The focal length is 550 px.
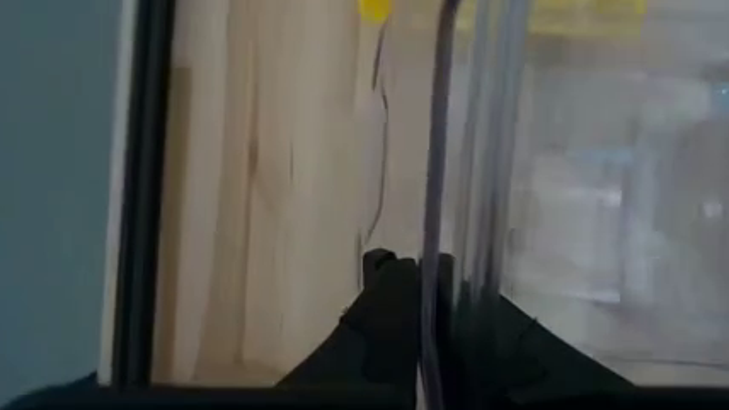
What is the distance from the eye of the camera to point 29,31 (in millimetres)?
401

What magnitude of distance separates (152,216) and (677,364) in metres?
0.361

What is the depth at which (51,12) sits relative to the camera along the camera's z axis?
39.6 centimetres

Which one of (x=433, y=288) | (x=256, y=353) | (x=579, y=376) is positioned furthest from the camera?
(x=256, y=353)

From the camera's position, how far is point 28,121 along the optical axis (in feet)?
1.341

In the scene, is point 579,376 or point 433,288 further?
point 433,288

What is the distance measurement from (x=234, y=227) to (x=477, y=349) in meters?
0.335

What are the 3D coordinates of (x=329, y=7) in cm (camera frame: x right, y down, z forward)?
(-2.4, -13.4, 37.0)

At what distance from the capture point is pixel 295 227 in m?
0.380

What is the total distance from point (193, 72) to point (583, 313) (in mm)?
311

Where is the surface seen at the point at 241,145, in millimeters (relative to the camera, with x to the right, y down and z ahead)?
(-85, -41, 384)

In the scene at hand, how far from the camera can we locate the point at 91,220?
40.5 cm

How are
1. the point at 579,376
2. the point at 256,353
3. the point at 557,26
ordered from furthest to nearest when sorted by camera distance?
the point at 256,353 → the point at 557,26 → the point at 579,376

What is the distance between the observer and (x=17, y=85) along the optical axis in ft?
1.337

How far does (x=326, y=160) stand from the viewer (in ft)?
1.231

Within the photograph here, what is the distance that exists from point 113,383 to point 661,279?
37.3 cm

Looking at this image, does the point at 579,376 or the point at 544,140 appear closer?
the point at 579,376

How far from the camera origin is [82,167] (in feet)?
1.322

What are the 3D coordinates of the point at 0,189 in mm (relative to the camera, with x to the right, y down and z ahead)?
(-273, -12, 418)

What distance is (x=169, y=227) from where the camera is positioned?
0.394 metres

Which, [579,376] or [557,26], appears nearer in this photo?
[579,376]

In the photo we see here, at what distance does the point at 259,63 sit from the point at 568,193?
22.4 centimetres

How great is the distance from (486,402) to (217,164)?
0.347 meters
